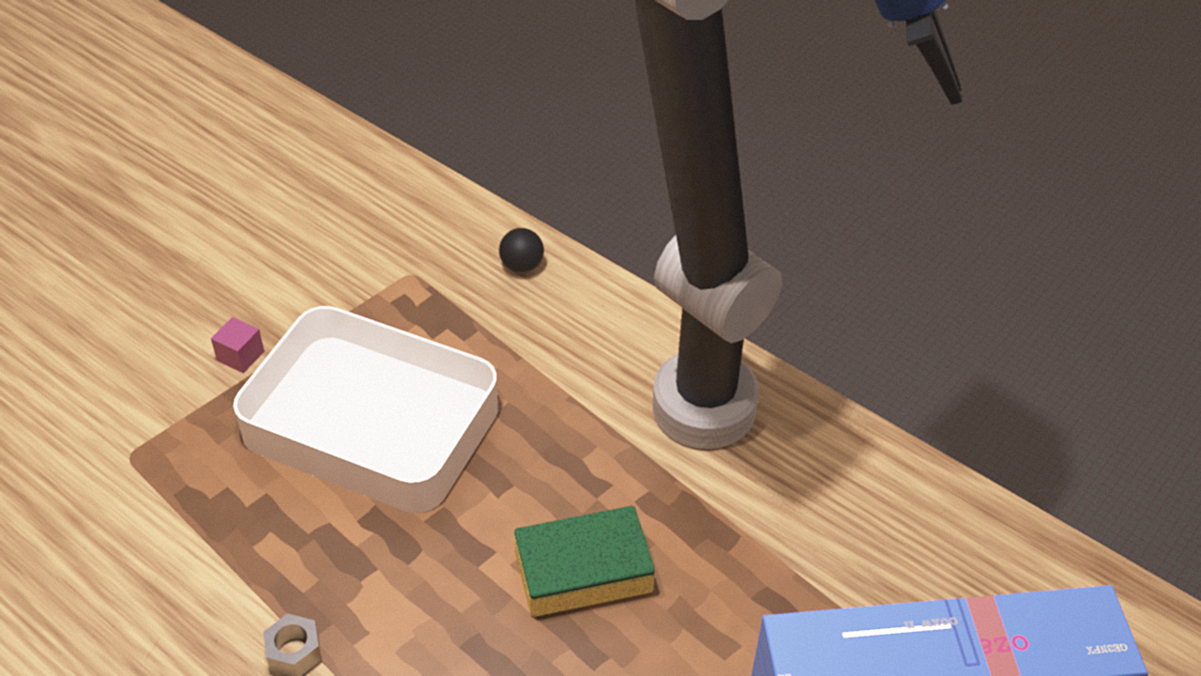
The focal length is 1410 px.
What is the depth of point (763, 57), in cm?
274.9
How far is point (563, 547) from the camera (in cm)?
109.5
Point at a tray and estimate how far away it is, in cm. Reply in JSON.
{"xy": [369, 407], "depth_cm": 122.3}
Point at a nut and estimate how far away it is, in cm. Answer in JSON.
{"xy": [289, 632], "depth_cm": 106.6}
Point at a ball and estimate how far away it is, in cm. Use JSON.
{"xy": [521, 250], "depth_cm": 131.1}
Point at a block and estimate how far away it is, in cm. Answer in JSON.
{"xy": [237, 345], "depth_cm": 123.5}
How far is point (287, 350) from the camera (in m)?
1.234
